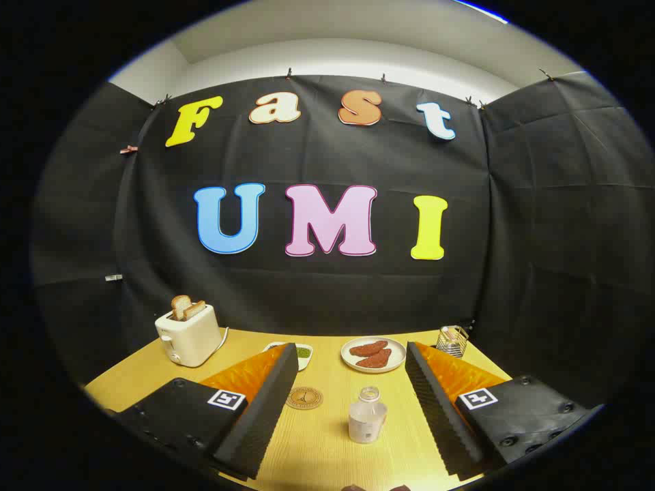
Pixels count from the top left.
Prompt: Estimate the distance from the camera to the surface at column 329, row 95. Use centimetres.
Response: 78.1

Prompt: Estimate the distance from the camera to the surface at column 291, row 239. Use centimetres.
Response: 81.1

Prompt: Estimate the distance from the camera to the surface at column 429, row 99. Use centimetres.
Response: 79.3

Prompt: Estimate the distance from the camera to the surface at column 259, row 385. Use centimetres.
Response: 8.5

